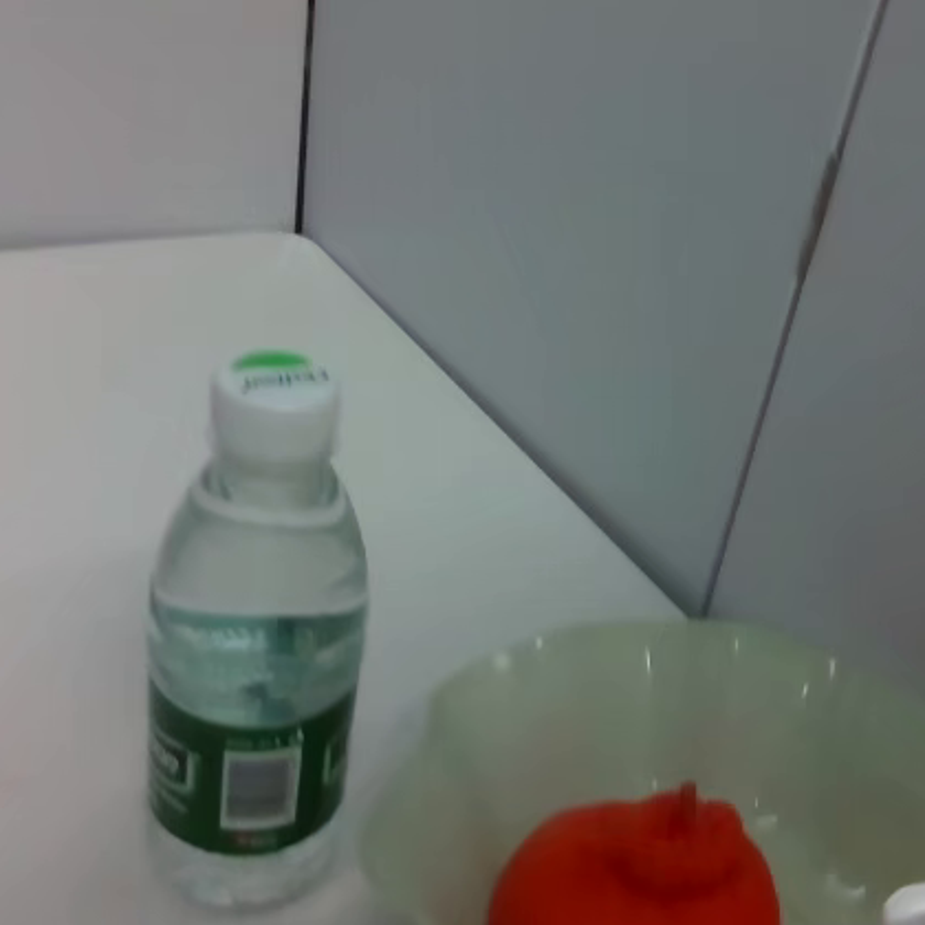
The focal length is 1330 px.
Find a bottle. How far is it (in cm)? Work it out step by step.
Position in the image: (258, 593)
Edges: (153, 624), (362, 635)
Apparent span = √((362 - 153)² + (635 - 624)²) = 209 px
Actual span ≈ 5.6 cm
Distance from the camera = focal length · actual span / apparent span = 1330 · 5.6 / 209 = 35.6 cm
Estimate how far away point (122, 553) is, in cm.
54.1
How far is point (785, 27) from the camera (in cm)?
46.1
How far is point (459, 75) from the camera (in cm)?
64.4
